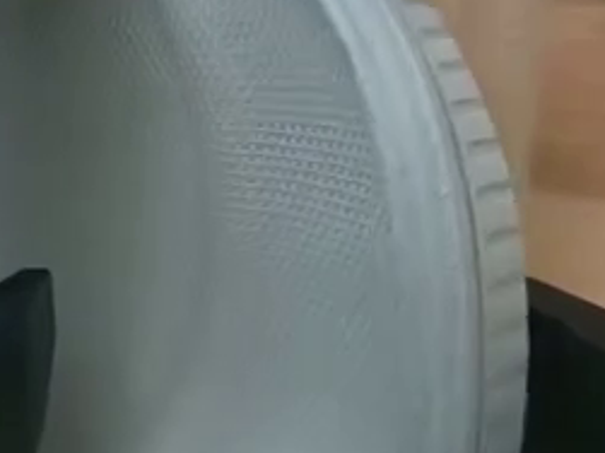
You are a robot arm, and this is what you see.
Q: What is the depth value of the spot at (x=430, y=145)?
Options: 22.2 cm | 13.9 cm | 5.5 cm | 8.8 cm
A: 8.8 cm
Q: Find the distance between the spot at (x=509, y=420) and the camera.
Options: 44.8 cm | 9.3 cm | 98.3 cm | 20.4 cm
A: 9.3 cm
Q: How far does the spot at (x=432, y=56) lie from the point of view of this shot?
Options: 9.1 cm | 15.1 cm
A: 9.1 cm
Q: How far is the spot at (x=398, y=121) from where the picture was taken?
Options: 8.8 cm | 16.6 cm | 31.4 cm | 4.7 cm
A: 8.8 cm
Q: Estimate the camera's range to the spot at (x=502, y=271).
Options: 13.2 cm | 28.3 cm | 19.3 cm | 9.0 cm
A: 9.0 cm
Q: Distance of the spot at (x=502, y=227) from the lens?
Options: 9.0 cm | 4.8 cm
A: 9.0 cm
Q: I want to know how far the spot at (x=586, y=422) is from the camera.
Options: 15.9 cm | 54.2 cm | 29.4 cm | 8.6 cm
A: 8.6 cm
